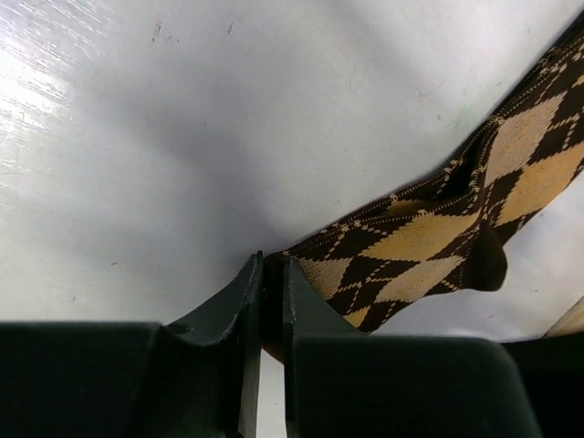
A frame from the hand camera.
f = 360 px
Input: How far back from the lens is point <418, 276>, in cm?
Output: ~18.1 cm.
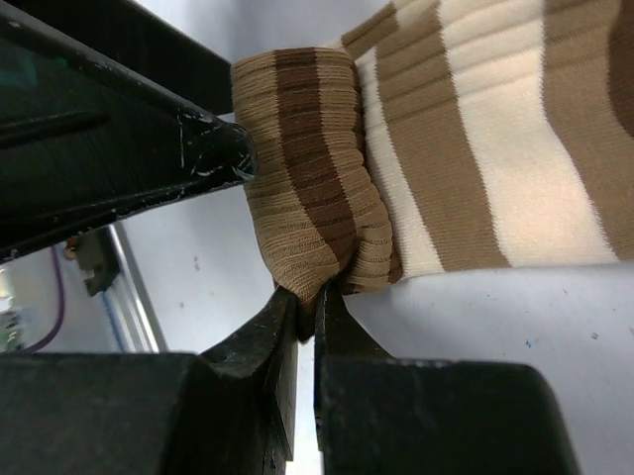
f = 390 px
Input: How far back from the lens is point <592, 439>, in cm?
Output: ~10.6 cm.
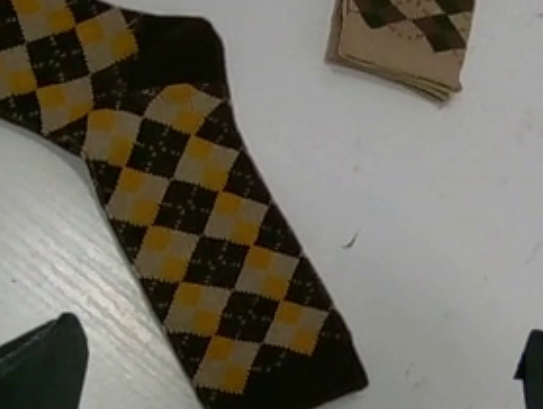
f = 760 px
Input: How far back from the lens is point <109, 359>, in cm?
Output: ~34.7 cm.
